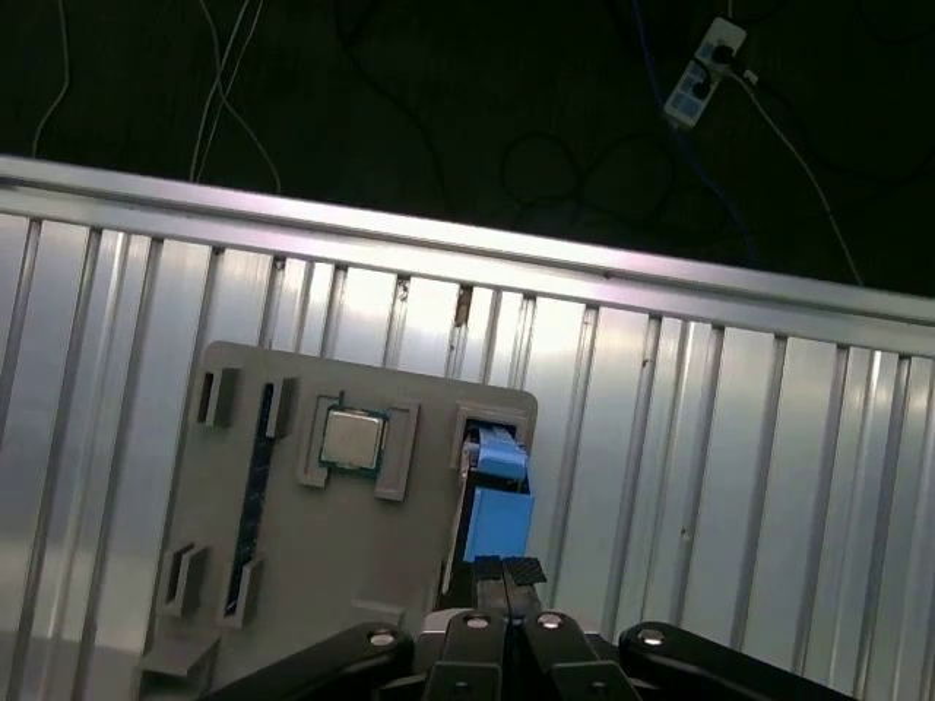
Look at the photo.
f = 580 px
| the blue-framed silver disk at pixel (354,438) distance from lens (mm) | 340 |
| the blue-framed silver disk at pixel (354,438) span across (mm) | 35 |
